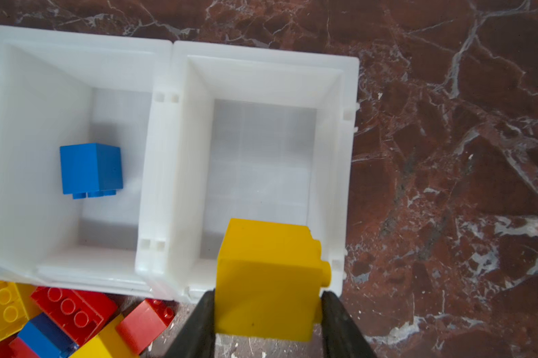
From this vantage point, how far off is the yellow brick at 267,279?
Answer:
approximately 8.2 centimeters
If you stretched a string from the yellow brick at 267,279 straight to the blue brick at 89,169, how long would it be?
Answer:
approximately 18.8 centimeters
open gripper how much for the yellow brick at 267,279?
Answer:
approximately 4.2 centimeters
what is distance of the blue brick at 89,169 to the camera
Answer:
approximately 19.1 centimeters
